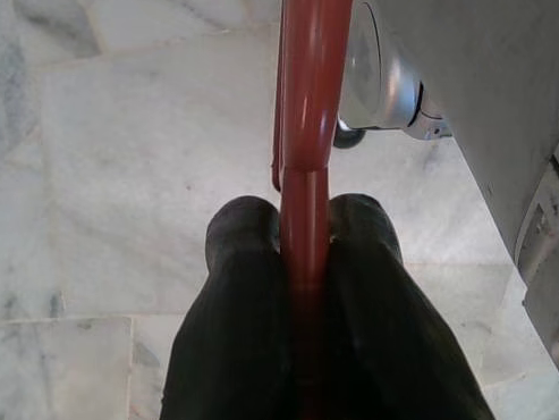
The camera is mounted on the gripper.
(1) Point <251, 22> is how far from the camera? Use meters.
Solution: About 0.562 meters
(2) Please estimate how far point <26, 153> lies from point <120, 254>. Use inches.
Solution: About 7.6 inches
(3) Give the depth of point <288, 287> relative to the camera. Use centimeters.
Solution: About 7.1 centimeters
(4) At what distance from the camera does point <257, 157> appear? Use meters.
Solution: About 0.621 meters
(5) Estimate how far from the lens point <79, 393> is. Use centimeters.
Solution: About 75.7 centimeters
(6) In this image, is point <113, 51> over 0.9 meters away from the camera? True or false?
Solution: False
